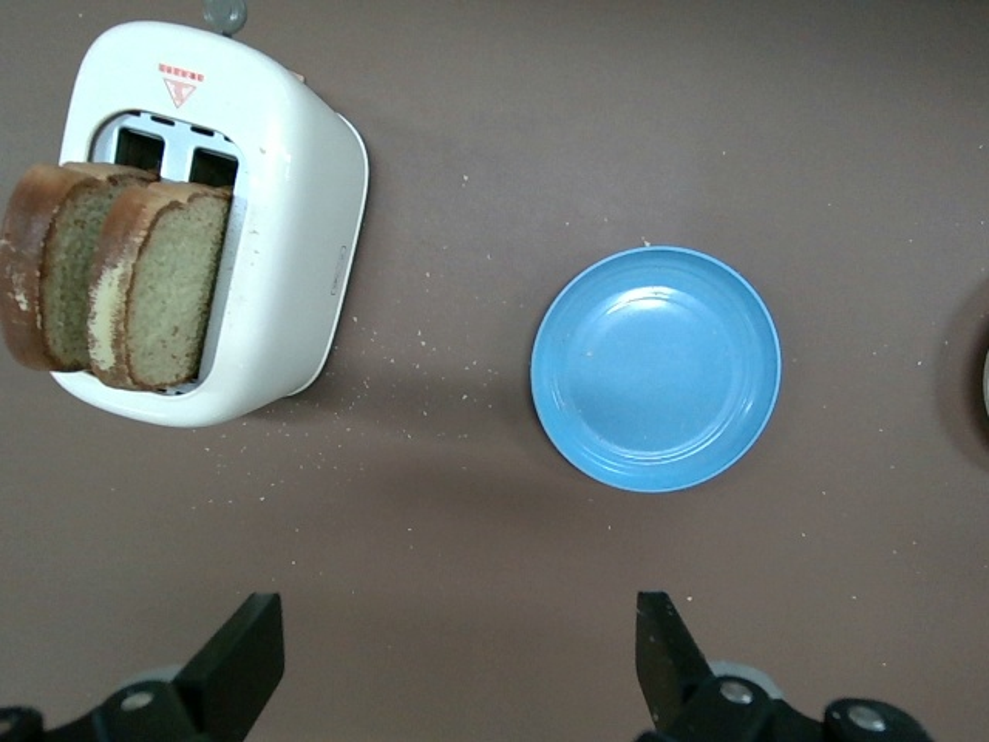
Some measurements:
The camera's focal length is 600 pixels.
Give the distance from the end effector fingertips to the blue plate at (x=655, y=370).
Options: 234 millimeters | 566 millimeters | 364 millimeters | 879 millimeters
364 millimeters
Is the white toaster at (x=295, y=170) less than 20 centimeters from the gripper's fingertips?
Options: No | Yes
No
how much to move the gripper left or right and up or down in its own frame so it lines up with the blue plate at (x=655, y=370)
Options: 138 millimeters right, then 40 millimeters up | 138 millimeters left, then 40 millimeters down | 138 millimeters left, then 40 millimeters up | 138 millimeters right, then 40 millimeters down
138 millimeters right, then 40 millimeters up
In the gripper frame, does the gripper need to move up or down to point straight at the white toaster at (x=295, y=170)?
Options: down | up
up
